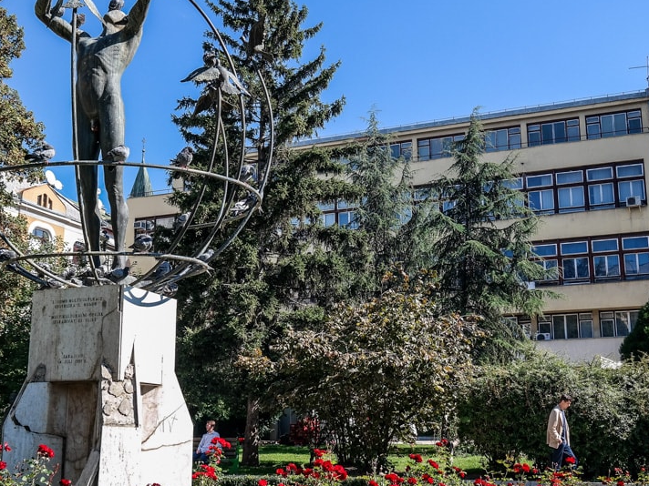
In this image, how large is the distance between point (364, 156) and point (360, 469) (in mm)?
16499

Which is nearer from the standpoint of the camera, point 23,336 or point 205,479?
point 205,479

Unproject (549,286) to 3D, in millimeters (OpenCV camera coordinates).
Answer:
(9176, 1768, 35686)

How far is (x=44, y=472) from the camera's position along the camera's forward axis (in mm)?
6597

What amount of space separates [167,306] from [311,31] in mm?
17188

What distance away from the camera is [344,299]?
72.1 feet

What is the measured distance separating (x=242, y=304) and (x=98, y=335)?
13.6 meters

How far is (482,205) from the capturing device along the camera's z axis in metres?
27.1

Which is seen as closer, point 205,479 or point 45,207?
point 205,479

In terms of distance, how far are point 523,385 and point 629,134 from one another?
22.4 meters

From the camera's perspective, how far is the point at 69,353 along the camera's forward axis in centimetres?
713

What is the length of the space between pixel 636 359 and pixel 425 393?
12974 mm

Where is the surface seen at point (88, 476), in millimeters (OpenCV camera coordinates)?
(-1750, 1736, 6602)

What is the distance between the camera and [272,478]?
1280 centimetres

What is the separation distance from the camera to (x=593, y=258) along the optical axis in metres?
35.3

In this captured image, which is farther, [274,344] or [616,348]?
[616,348]

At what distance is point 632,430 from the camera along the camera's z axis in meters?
15.9

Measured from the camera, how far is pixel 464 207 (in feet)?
90.3

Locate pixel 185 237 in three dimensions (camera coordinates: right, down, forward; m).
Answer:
(-3.24, -0.14, 20.57)

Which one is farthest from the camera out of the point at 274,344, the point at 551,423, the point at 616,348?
the point at 616,348

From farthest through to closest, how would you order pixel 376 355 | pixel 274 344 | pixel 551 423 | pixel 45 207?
1. pixel 45 207
2. pixel 274 344
3. pixel 376 355
4. pixel 551 423

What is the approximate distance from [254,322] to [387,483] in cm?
1390

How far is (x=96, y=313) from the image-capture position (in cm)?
711
